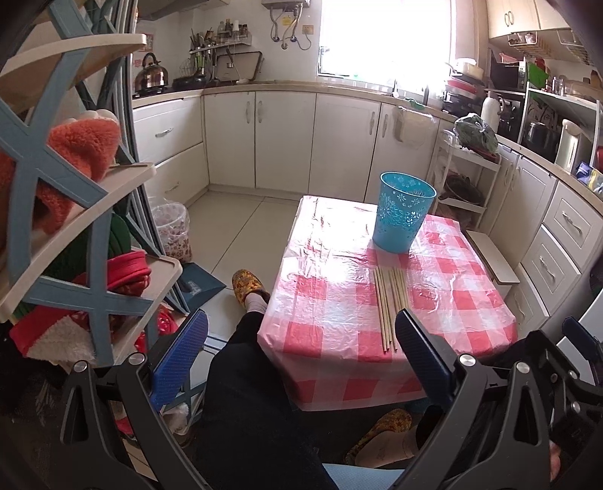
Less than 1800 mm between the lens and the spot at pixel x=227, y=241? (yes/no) yes
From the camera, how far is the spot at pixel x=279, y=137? about 1313 mm
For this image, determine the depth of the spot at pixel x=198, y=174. about 1434 mm
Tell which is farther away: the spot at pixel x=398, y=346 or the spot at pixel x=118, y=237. the spot at pixel x=398, y=346
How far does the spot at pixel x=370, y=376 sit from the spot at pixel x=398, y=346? about 68 mm
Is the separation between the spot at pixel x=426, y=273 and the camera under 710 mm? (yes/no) yes
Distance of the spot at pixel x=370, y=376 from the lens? about 322 mm
